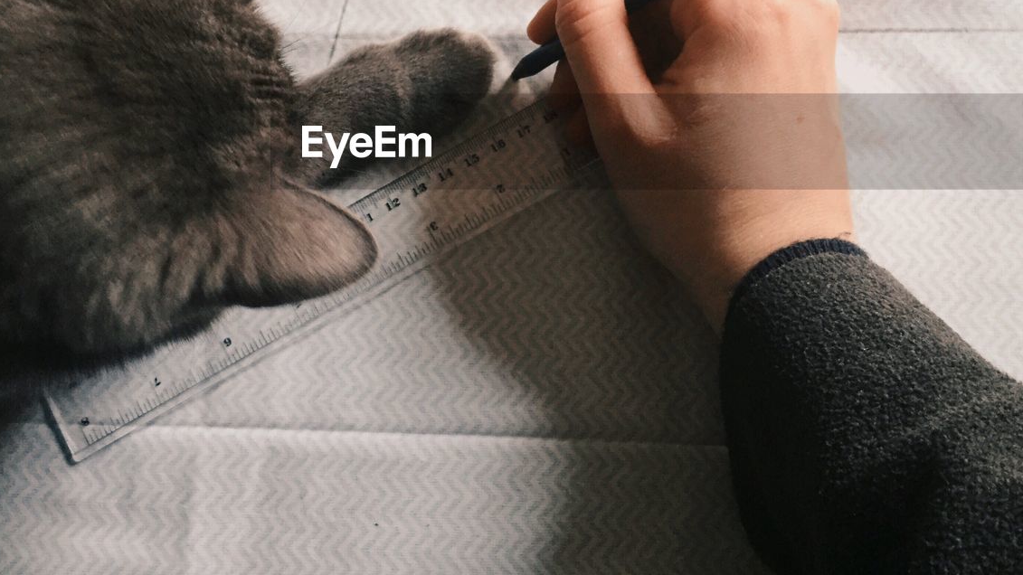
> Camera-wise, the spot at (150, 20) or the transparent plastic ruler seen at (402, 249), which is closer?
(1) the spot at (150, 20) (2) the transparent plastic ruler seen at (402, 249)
(1)
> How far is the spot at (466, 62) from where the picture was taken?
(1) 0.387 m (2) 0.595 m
(1)
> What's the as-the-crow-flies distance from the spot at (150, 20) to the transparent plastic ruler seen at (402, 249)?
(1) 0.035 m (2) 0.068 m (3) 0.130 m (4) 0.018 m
(3)
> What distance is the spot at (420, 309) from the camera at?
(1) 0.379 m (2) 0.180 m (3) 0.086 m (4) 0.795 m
(1)
